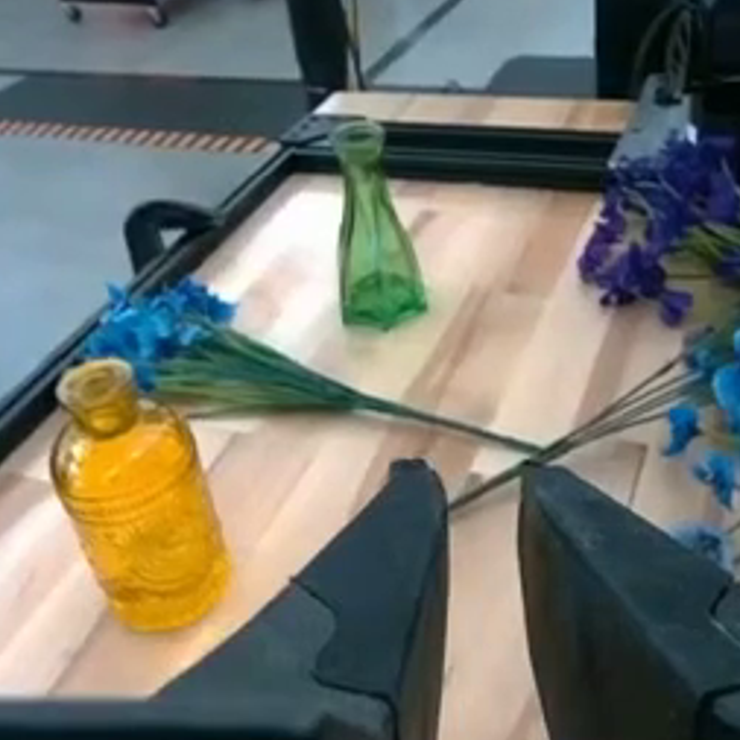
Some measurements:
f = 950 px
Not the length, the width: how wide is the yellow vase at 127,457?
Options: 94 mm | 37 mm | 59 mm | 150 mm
59 mm
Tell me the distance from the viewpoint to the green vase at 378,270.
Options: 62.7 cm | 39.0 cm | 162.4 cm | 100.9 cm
62.7 cm
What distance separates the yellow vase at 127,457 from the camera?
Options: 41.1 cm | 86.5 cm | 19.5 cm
41.1 cm
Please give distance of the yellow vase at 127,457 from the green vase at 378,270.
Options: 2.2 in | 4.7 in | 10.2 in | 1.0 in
10.2 in
